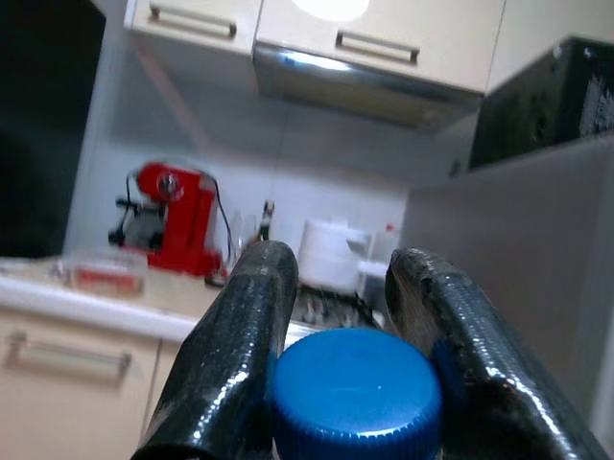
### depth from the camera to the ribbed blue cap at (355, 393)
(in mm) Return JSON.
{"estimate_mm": 60}

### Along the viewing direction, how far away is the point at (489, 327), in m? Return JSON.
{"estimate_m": 0.062}

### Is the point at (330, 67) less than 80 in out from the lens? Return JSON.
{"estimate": true}

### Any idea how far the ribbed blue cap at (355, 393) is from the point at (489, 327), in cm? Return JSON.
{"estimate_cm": 2.4}

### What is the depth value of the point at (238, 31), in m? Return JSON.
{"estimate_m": 0.937}

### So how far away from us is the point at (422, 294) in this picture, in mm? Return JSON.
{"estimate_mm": 76}

